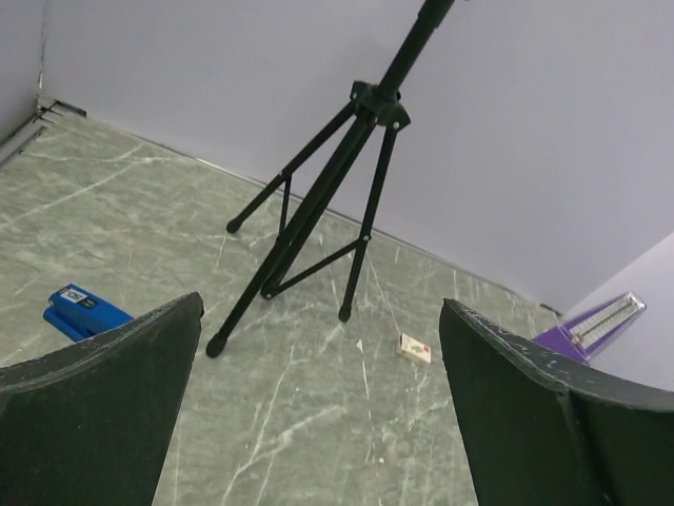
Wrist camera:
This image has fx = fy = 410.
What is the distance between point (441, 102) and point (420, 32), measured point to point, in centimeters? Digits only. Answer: 36.2
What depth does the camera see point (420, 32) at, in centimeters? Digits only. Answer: 35.6
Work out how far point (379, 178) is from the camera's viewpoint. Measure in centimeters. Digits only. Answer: 45.9
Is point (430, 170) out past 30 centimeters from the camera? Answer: Yes.
